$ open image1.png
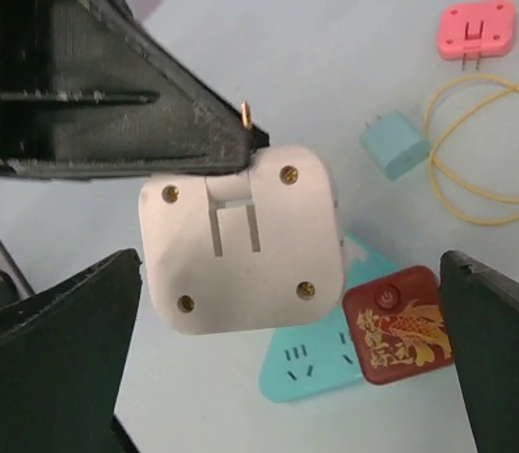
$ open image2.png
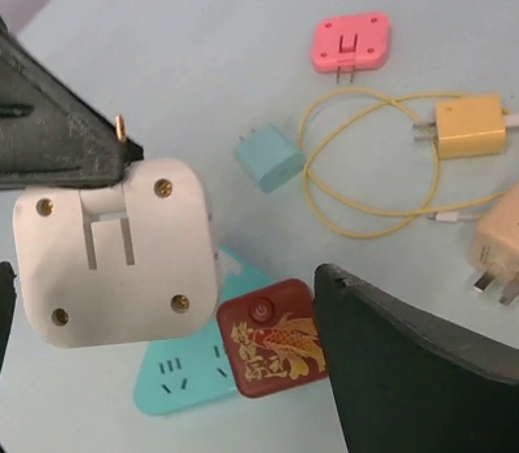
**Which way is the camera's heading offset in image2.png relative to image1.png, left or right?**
right

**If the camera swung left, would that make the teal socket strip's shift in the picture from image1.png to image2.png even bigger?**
no

